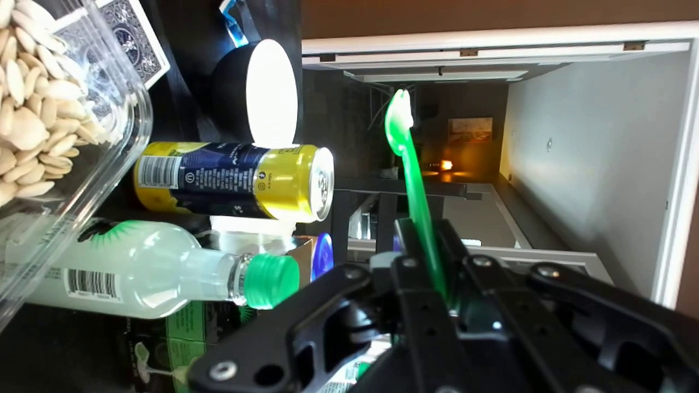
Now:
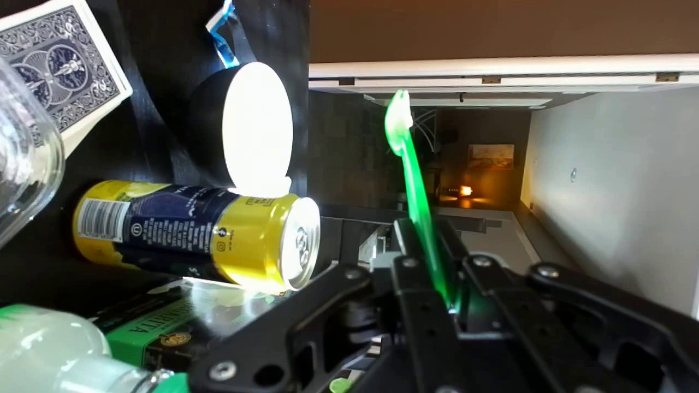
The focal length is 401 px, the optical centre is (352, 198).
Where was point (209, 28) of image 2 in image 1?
[222, 10]
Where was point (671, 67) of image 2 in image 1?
[638, 36]
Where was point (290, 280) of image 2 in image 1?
[317, 212]
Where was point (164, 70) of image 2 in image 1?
[189, 48]
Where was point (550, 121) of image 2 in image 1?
[526, 93]
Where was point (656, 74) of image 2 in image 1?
[624, 43]
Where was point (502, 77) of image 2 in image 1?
[479, 50]
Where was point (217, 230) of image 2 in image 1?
[258, 173]
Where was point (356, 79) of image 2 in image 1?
[336, 56]
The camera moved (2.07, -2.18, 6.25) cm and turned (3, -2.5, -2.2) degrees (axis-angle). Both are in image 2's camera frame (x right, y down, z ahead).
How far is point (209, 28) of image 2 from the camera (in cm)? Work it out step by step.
Same point in image 1: (222, 10)
Lens distortion: small
Without the rotation = (222, 10) rotated by (-3, 2.5, 2.2) degrees = (250, 33)
Shift in x = 250 - 209 = 41 px
Pixels from centre = 250 - 352 = -102 px
Depth = (focal length · move right - pixels from centre · move ahead) / shift = (401 · 2.07 - (-102) · 6.25) / 41 = (830.07 - (-637.5)) / 41 = 1467.57 / 41 = 35.8 cm
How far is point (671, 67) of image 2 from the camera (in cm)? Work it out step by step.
Same point in image 1: (638, 36)
Lens distortion: small
Without the rotation = (638, 36) rotated by (-3, 2.5, 2.2) degrees = (665, 67)
Shift in x = 665 - 671 = -6 px, too small to triangulate
Depth ≈ 159.8 cm
